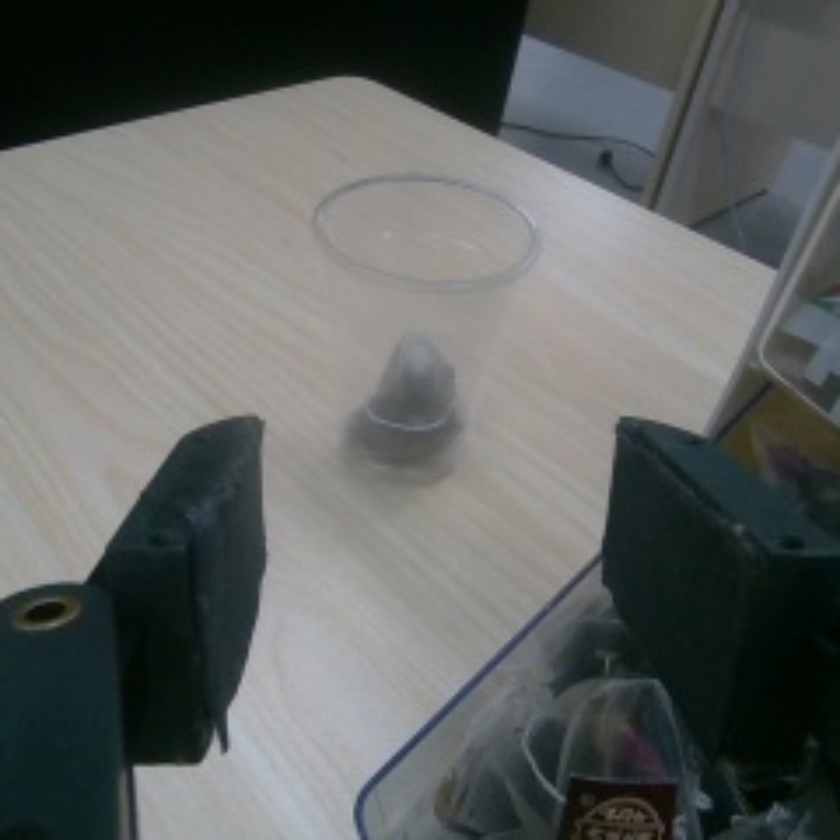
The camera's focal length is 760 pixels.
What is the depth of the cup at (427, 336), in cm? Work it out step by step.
Physical span ≈ 10.8 cm
Edge pixels: (427, 176), (427, 481)
Apparent span = 481 − 176 = 305 px
Distance from the camera = focal length × physical span / apparent span = 760 × 10.8 / 305 = 26.9 cm
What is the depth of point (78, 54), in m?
0.790
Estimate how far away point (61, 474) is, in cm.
27.7
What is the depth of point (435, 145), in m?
0.509
